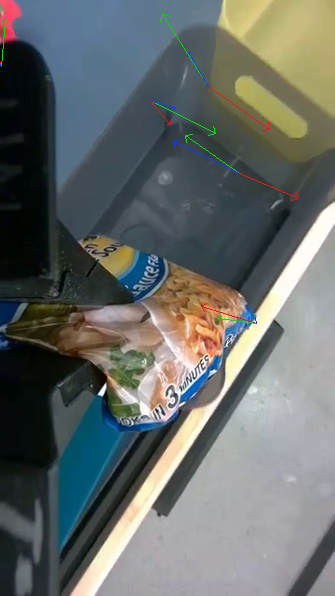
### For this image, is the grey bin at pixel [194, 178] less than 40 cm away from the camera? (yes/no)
yes

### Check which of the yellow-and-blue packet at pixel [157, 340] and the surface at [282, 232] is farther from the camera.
My answer is the surface at [282, 232].

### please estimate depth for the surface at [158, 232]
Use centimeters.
The camera is 24.5 cm from the surface at [158, 232].

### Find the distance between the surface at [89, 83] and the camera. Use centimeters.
Around 24.2 cm.

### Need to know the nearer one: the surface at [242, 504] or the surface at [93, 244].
The closer one is the surface at [93, 244].

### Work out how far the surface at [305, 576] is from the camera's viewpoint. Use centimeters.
I'd estimate 114.8 cm.

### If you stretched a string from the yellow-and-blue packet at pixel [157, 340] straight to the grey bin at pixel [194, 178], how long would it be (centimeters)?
Estimated: 19.7 cm.

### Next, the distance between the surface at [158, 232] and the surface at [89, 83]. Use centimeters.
About 13.4 cm apart.

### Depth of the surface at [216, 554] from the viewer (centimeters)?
Looks like 110.6 cm.

